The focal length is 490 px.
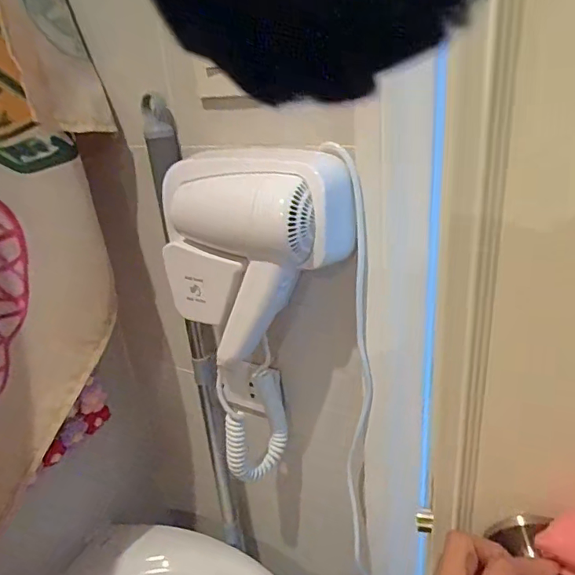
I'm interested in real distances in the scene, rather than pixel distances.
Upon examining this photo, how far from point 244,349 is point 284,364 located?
0.120 m

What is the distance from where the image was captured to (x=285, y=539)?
718mm

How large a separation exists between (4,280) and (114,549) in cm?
46.8

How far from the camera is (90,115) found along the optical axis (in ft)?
1.612

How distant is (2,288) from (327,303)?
309 millimetres

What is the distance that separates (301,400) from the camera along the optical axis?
1.938 feet

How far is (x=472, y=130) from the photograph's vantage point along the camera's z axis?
21.4cm

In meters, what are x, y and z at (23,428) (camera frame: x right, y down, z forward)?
(-0.266, 0.142, 0.494)

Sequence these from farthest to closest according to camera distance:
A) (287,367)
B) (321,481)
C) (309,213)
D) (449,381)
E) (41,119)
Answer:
1. (321,481)
2. (287,367)
3. (41,119)
4. (309,213)
5. (449,381)

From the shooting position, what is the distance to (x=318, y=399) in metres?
0.577

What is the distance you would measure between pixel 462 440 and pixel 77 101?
0.453m

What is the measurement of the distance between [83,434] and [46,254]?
0.287 meters

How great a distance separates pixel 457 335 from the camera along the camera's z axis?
0.261 metres

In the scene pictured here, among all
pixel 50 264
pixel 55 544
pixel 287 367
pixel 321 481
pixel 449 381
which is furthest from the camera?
pixel 321 481

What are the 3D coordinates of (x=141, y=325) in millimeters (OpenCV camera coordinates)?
(-190, 50, 639)

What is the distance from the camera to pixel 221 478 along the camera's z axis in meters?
0.660

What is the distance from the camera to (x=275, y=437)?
57.9cm

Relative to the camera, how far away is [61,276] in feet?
1.639

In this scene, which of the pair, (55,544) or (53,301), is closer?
(53,301)

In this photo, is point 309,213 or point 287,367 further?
point 287,367

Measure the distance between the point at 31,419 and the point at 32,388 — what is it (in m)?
0.032

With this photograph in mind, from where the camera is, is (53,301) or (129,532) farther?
(129,532)

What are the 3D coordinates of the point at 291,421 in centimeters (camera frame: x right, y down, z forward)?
(0.5, 16.5, 60.2)
